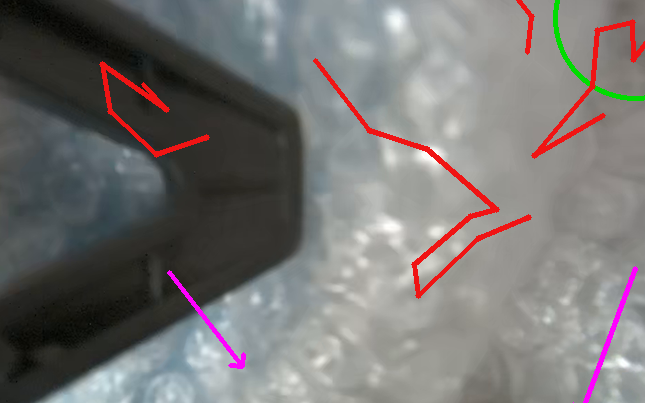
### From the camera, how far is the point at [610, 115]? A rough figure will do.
roughly 91 mm

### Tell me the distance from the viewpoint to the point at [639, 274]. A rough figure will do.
roughly 85 mm

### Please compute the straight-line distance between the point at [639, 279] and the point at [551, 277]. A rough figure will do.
roughly 12 mm

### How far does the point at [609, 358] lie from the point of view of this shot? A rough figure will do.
roughly 83 mm

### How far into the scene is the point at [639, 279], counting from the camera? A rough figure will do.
roughly 84 mm

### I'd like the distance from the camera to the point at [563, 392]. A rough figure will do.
roughly 84 mm

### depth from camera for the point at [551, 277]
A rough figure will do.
roughly 89 mm

